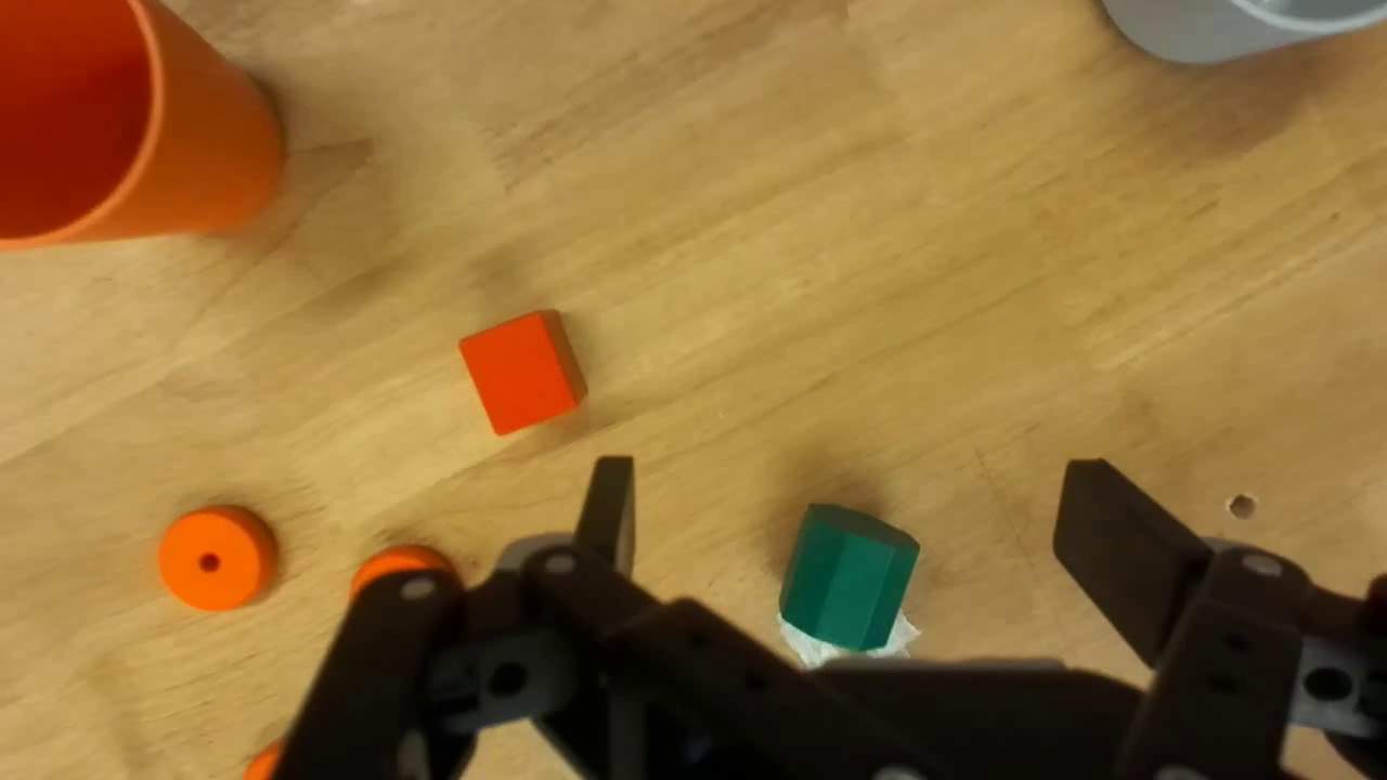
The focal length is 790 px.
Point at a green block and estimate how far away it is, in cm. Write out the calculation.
Pixel: (854, 556)
Edges: (825, 640), (868, 515)
Size in pixels = sqrt((868 - 825)^2 + (640 - 515)^2) = 132 px
Real size: about 4.4 cm
Distance = focal length * real size / size in pixels = 790 * 4.4 / 132 = 26.3 cm
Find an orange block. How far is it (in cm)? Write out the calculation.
Pixel: (517, 355)
Edges: (505, 323), (544, 421)
Size in pixels = sqrt((544 - 505)^2 + (421 - 323)^2) = 105 px
Real size: about 3.2 cm
Distance = focal length * real size / size in pixels = 790 * 3.2 / 105 = 24.1 cm
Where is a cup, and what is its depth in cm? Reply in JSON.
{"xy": [132, 182], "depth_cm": 18.7}
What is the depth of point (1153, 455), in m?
0.290
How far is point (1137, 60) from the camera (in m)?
0.273
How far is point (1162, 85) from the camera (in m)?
0.274
